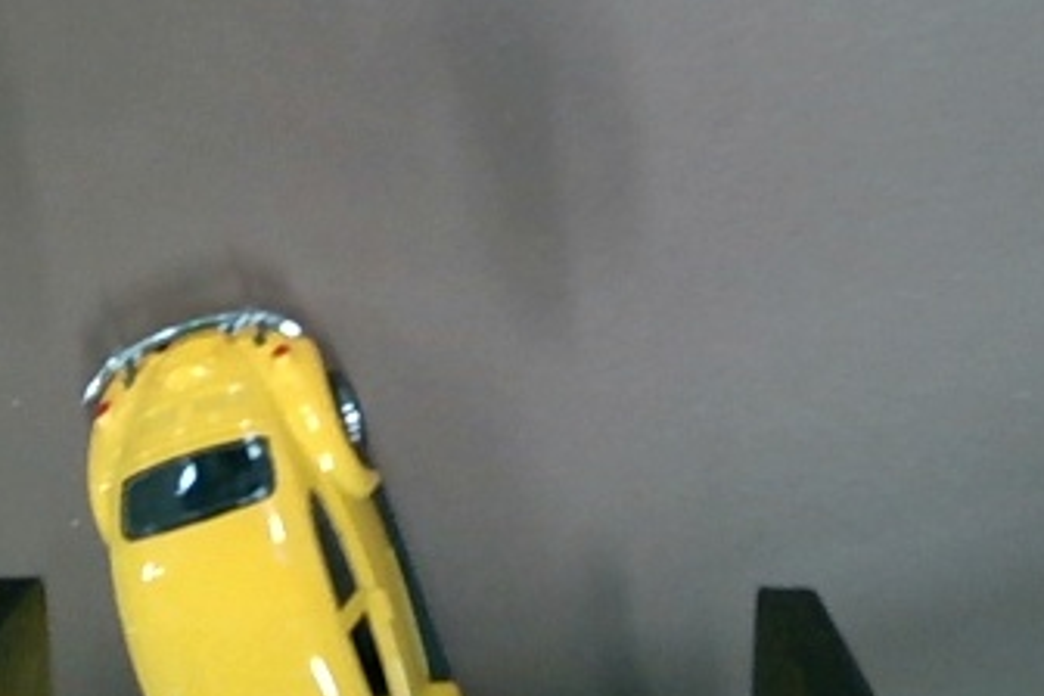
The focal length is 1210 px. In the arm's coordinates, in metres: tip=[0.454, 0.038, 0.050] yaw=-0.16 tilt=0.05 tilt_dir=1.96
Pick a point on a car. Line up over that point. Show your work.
Car: pixel (281, 638)
Where the gripper would land: (439, 475)
Offset right in the image ≈ -0.024 m
Offset up in the image ≈ -0.016 m
Image right, in the arm's axes = (cos(yaw), sin(yaw)) = (cos(-0.16), sin(-0.16)) = (0.987, -0.159)
Image up, in the arm's axes = (-sin(yaw), cos(yaw)) = (0.159, 0.987)
Move = offset right × image right + offset up × image up = -0.024 × (0.987, -0.159) + (-0.016) × (0.159, 0.987) = (-0.026, -0.012) m
New position = tip + move = (0.454, 0.038) + (-0.026, -0.012) = (0.428, 0.026) m
Distance to move = √((-0.026)² + (-0.012)²) = 0.029 m
Lined up before moving (within 0.02 m)? 0.029 ≥ 0.02, so no
